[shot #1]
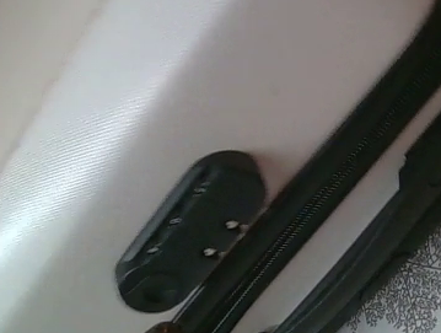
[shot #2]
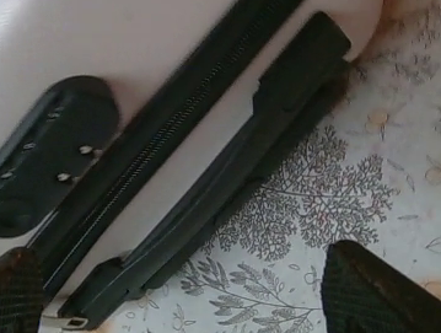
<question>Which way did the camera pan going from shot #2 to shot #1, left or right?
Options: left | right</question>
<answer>left</answer>
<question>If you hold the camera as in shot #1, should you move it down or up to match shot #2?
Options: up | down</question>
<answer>down</answer>
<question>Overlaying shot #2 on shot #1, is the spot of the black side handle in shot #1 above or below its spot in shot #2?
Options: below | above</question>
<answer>below</answer>
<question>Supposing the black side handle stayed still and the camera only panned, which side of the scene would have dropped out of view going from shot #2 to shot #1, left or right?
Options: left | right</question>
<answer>right</answer>
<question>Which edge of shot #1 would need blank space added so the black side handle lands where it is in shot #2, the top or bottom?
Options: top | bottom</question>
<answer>bottom</answer>
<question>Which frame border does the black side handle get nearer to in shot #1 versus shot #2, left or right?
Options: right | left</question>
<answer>right</answer>
